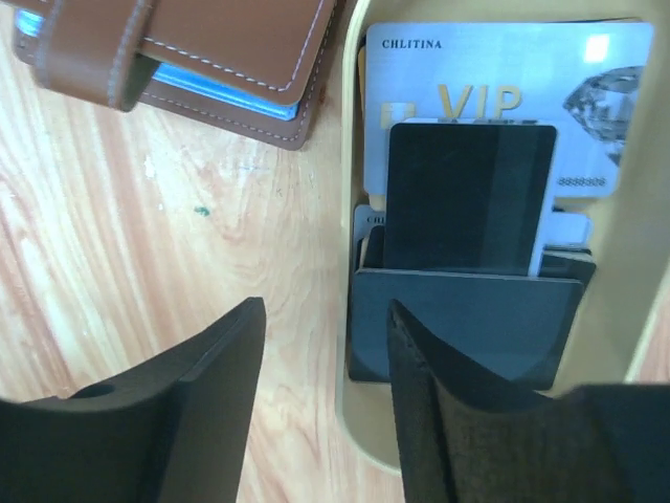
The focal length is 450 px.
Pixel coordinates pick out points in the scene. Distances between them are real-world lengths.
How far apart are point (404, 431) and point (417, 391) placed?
0.074 feet

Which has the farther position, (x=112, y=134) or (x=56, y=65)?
(x=112, y=134)

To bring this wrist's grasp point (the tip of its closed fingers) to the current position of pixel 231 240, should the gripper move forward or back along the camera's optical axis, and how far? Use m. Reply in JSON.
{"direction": "forward", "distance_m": 0.037}

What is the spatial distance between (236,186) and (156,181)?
0.032m

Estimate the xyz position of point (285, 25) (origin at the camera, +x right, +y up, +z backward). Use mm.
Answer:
(-13, 60, -118)

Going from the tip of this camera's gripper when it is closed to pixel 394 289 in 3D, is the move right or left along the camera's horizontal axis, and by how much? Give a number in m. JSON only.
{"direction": "right", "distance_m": 0.027}

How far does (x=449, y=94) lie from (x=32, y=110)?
152 millimetres

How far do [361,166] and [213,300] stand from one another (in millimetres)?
91

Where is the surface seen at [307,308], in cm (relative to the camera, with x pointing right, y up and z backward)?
(-1.2, -2.5, -19.9)

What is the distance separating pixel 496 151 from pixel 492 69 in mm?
25

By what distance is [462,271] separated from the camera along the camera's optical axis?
16.8 cm

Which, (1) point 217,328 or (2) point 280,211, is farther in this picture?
(2) point 280,211

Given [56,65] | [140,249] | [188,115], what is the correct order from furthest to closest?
1. [140,249]
2. [188,115]
3. [56,65]

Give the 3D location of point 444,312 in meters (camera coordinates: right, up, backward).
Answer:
(0.043, -0.024, -0.175)

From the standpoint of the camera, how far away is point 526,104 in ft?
0.465

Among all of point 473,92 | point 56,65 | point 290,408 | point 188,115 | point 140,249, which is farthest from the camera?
point 290,408

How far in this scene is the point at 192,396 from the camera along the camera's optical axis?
7.9cm

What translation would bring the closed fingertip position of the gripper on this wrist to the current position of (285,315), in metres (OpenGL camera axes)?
(-0.018, -0.010, -0.052)

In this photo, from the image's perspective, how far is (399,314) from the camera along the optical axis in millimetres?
124

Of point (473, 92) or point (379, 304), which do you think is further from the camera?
point (379, 304)

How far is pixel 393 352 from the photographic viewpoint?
124mm

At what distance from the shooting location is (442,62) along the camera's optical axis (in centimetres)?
13.8

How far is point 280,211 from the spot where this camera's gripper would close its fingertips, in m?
0.049

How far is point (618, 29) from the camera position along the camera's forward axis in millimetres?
131

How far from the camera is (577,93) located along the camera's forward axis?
139 millimetres

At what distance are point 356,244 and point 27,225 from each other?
139mm

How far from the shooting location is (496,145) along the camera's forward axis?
0.145m
